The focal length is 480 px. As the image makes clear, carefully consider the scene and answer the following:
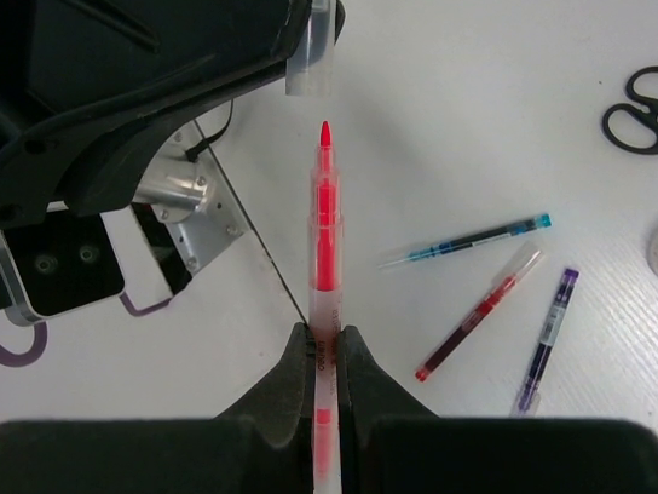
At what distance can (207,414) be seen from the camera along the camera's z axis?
1.587 feet

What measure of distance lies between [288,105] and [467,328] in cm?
26.4

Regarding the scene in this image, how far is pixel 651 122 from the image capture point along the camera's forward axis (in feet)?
1.062

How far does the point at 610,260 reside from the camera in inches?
13.13

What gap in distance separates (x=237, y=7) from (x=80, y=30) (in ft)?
0.152

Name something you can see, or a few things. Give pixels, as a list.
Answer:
- red pen (324,227)

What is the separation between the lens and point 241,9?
0.094 meters

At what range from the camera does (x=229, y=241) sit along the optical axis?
47.4cm

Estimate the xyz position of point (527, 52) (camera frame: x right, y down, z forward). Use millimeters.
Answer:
(153, -149, 365)

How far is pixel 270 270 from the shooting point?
45.9 centimetres

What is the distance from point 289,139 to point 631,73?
282 millimetres

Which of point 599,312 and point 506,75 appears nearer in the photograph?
point 599,312

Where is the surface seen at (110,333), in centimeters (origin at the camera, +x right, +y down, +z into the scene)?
(-25.5, 10.1, 55.3)

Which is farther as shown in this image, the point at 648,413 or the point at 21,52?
the point at 648,413

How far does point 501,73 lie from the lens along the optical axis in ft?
1.226

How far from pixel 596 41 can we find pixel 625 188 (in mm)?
109

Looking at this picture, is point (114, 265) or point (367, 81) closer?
point (114, 265)

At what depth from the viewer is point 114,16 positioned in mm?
109
